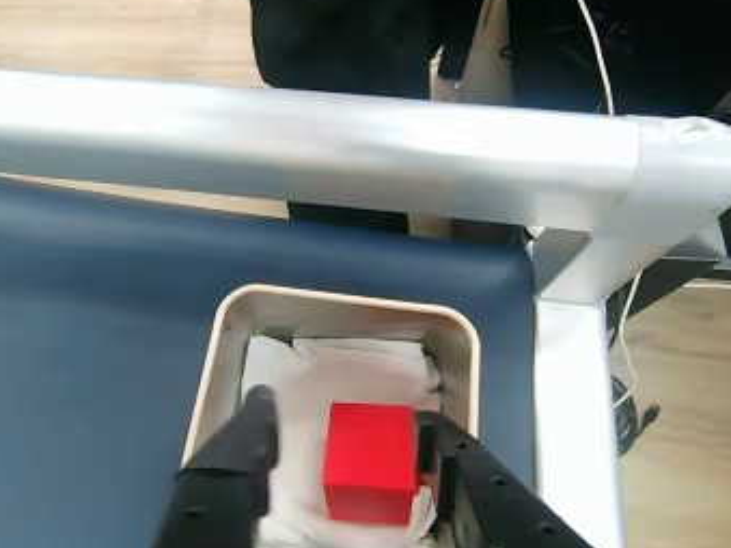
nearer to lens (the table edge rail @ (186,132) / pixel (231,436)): pixel (231,436)
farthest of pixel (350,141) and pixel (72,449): pixel (72,449)
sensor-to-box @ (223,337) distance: 15 cm
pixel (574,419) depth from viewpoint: 22 cm
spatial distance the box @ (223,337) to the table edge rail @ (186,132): 6 cm
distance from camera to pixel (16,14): 133 cm
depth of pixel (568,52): 69 cm
